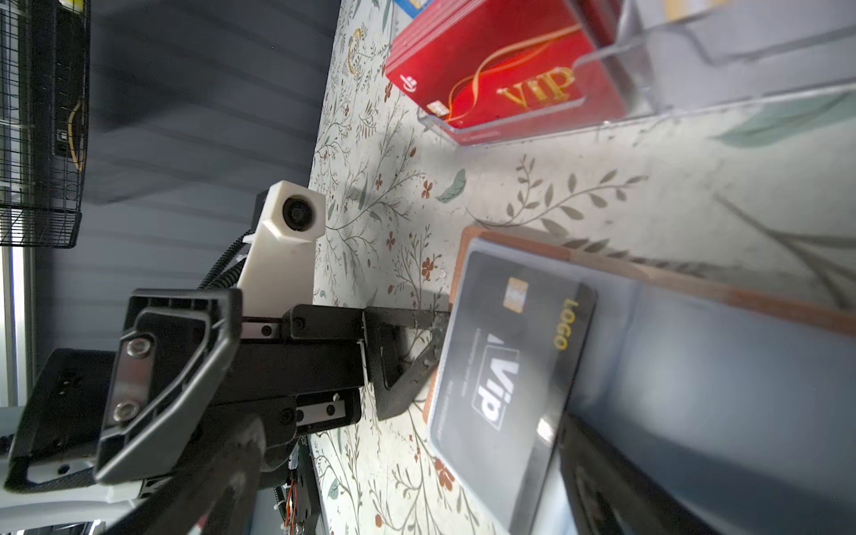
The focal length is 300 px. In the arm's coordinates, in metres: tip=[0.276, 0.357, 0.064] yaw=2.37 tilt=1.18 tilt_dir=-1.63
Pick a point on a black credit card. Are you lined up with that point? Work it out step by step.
Black credit card: at (504, 371)
Spot straight below the gripper: (497, 419)
Error right in the image ≈ 0.007 m
Error up in the image ≈ 0.016 m
Image right, in the arm's axes = (cos(yaw), sin(yaw)) = (cos(2.37), sin(2.37)) = (-0.717, 0.697)
Image up, in the arm's axes = (-sin(yaw), cos(yaw)) = (-0.697, -0.717)
Move = error right × image right + error up × image up = 0.007 × (-0.717, 0.697) + 0.016 × (-0.697, -0.717) = (-0.016, -0.007) m
New position = tip + move = (0.276, 0.357) + (-0.016, -0.007) = (0.260, 0.350) m
Length of the move = √((-0.016)² + (-0.007)²) = 0.017 m
Lined up (within 0.02 m)? 0.017 < 0.02, so yes
